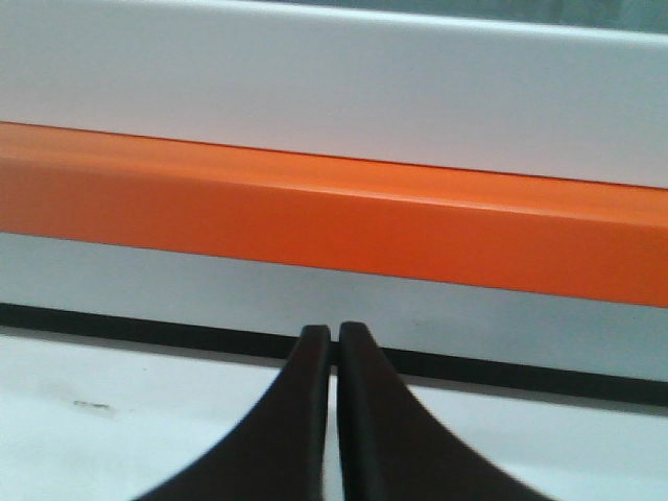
Question: Which direction and how far sideways to align the fingertips with the orange bar? Reply in plain English.
Answer: Maybe 5.6 cm right.

Question: Find the distance between the orange bar and the camera. Reply in plain English.
Answer: Looks like 13.1 cm.

Question: In the picture from the camera on the wrist, what's the up/down difference between the orange bar and the gripper's direction line? Reply in plain English.
Answer: Nudge it 2.3 cm up.

